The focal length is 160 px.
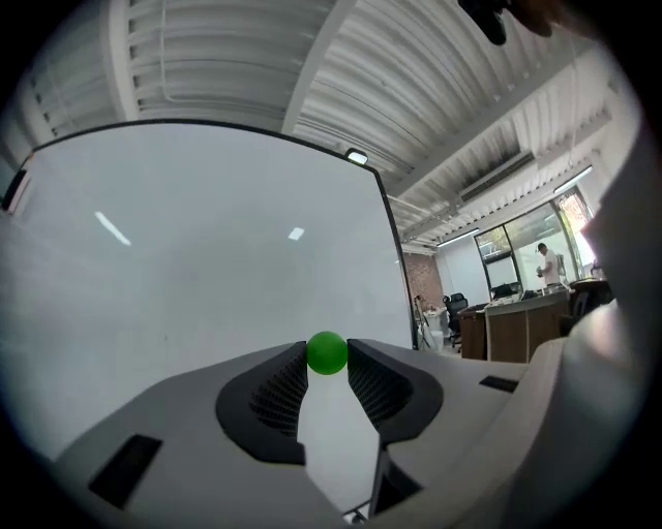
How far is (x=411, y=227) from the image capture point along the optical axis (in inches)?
136.73

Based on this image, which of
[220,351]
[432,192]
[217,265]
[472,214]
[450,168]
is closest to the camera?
[220,351]

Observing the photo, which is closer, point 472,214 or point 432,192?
point 432,192

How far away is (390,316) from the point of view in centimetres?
29.3

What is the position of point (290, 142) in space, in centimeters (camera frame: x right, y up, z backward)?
(-8.8, 27.0, -29.4)

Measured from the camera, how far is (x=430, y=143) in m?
1.396

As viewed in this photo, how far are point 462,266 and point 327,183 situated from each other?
511.5 centimetres

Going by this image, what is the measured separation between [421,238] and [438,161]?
8.676 ft

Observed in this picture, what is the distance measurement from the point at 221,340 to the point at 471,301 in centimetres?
528.6

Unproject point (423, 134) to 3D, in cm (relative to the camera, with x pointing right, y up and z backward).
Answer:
(105.1, 142.9, -129.7)

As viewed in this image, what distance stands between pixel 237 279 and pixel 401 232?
4.057 metres

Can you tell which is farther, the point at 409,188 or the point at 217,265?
the point at 409,188

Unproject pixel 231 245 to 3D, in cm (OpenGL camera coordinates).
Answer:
(-13.1, 2.2, -18.8)

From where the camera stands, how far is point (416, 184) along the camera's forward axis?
6.176 feet

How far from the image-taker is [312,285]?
231 millimetres

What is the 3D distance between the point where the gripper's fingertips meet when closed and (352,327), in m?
0.148

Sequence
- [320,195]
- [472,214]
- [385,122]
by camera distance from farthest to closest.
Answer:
[472,214] → [385,122] → [320,195]

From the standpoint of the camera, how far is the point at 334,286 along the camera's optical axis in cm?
24.9

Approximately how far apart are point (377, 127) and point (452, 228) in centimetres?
393.6

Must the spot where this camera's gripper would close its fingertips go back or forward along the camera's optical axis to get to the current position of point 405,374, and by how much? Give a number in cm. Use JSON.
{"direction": "back", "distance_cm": 5.8}

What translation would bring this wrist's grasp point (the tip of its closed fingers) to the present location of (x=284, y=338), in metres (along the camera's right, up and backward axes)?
(-0.067, -0.048, -0.081)

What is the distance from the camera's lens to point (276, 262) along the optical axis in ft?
0.700

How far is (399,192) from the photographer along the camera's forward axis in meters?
2.107

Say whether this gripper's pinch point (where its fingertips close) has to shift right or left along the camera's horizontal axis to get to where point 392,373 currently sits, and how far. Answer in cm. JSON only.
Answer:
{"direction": "right", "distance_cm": 1.9}

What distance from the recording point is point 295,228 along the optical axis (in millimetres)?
243

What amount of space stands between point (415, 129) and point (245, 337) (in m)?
2.122

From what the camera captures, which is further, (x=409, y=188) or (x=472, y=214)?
(x=472, y=214)
